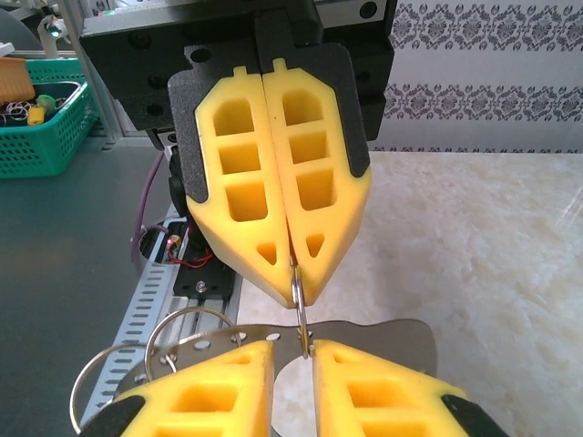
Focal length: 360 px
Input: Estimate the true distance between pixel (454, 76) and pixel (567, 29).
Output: Pixel (567, 29) lies at a distance from pixel (454, 76) of about 188 millimetres.
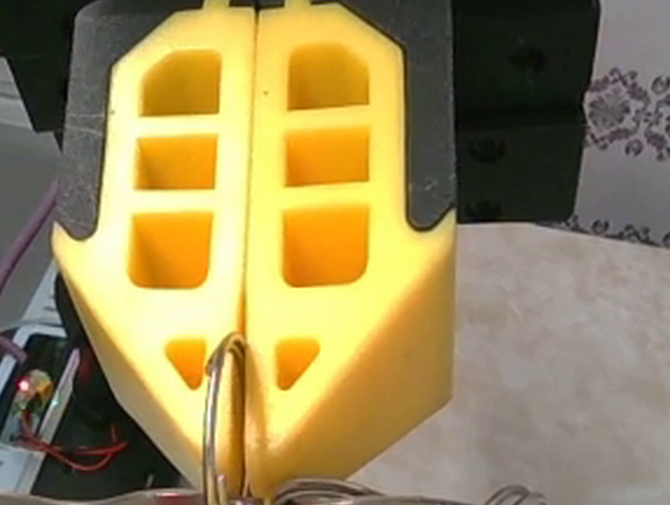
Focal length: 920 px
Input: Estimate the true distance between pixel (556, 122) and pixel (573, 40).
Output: Pixel (573, 40) lies at a distance from pixel (556, 122) of about 15 millimetres.
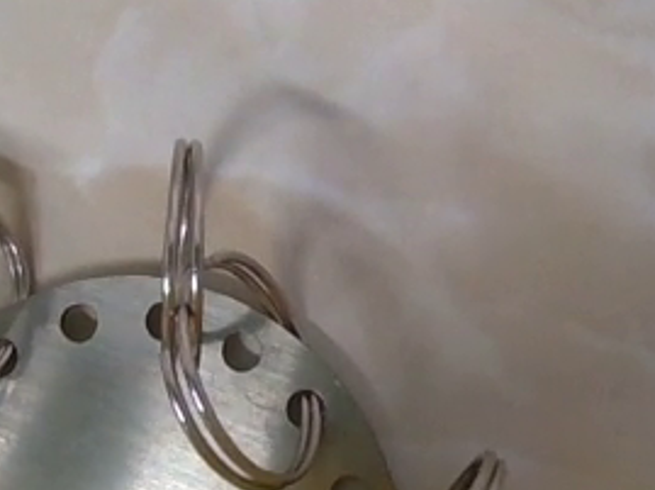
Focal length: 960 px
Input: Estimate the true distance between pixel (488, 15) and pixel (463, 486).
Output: Pixel (463, 486) lies at a distance from pixel (488, 15) of about 49 millimetres.
